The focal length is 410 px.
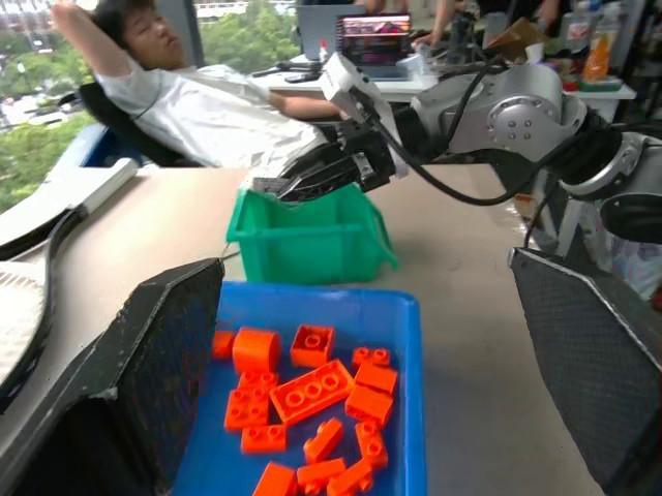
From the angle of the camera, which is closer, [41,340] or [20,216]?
[41,340]

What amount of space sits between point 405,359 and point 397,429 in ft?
0.167

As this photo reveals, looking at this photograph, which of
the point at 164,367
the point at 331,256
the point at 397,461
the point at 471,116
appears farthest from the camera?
the point at 331,256

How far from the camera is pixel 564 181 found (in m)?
0.361

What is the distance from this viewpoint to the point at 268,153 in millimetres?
1039

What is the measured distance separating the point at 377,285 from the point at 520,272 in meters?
0.328

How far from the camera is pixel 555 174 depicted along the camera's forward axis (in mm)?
358

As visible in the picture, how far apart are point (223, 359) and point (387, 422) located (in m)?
0.144

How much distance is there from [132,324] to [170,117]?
44.36 inches

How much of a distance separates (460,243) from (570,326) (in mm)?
420

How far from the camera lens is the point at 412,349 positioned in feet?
0.902

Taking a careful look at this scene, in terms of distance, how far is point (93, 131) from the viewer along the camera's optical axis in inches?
39.77

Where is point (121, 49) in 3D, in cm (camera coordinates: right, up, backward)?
(-51.8, 49.5, -100.4)

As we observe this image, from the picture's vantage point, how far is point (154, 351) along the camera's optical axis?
0.064 m

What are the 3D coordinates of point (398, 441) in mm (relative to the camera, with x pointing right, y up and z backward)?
(45, -129, -271)

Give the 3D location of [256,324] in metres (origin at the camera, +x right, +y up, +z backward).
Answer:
(-0.064, -0.065, -0.348)

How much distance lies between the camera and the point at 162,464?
6.5 cm

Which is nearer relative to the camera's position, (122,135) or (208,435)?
(208,435)

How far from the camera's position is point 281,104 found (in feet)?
3.997

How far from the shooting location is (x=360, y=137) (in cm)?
33.8

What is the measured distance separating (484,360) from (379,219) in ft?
0.645

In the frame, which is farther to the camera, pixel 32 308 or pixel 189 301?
pixel 32 308

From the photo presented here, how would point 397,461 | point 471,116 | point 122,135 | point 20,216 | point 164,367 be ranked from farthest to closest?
point 122,135 → point 20,216 → point 471,116 → point 397,461 → point 164,367
